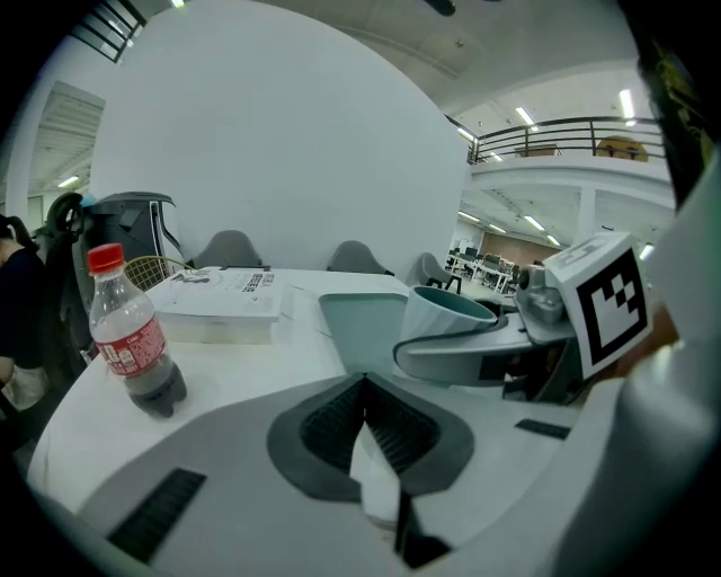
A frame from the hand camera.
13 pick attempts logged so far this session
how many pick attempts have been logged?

13 pick attempts

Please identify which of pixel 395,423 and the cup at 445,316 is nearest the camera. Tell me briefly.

It's pixel 395,423.

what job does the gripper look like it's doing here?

It looks like a tabletop pick-and-place job involving the cup.

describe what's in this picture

A wrist or gripper camera looks over a white table with a red-capped soda bottle, a thick book, a pale teal cup and a green tray, with grey chairs and a big white wall behind.

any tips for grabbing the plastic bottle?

Grip gently and keep it upright.

